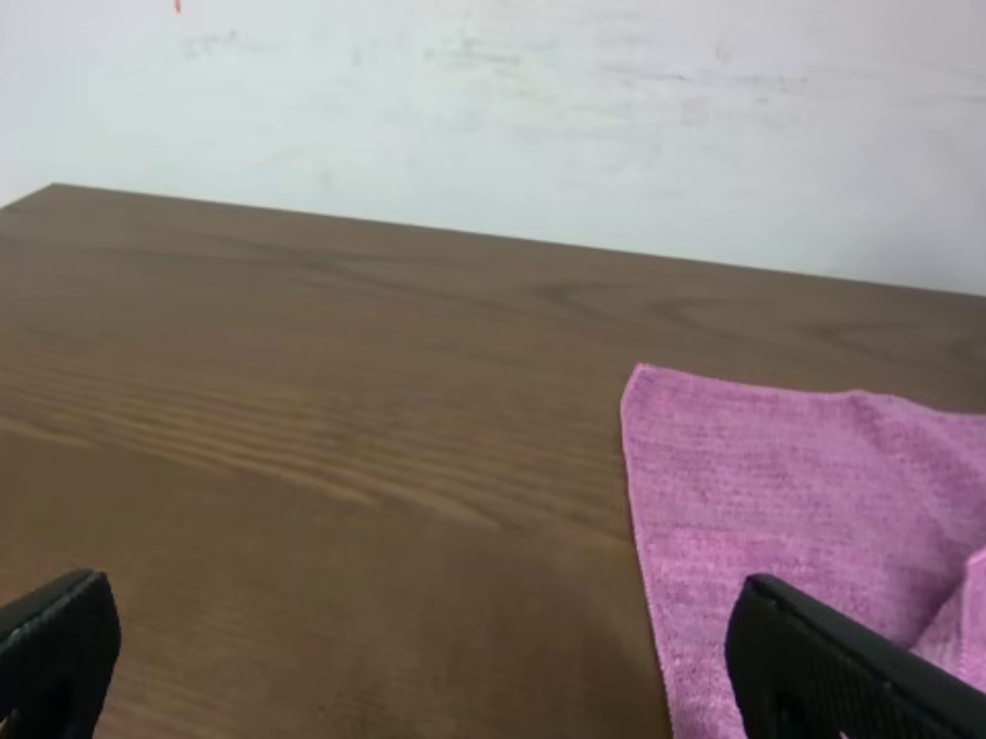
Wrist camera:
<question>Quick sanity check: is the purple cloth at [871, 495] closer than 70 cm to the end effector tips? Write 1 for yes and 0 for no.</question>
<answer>1</answer>
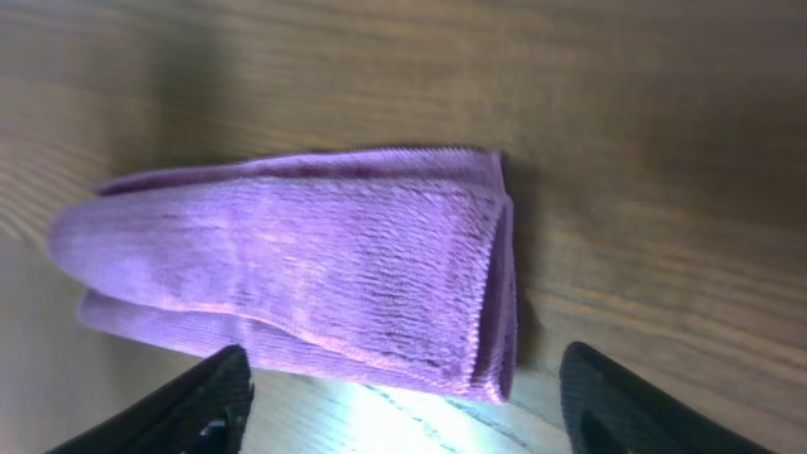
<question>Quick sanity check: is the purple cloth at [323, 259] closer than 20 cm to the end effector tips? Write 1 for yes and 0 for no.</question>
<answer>1</answer>
